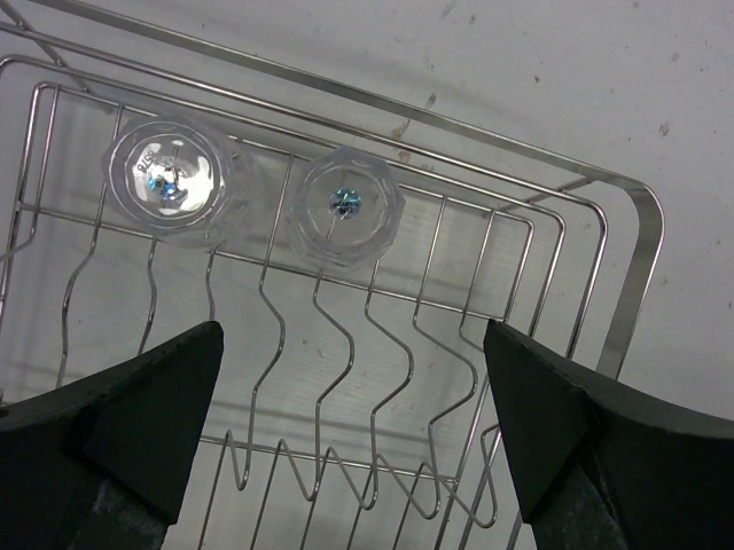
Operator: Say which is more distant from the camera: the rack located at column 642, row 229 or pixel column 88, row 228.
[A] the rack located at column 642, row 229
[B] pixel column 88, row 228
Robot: B
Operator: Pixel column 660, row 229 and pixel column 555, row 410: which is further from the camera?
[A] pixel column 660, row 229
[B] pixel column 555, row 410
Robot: A
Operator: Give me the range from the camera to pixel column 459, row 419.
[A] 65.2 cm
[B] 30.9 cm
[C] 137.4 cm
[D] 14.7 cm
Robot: B
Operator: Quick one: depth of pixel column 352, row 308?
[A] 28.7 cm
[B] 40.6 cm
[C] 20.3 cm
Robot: A
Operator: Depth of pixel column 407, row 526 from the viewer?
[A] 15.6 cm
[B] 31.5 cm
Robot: B
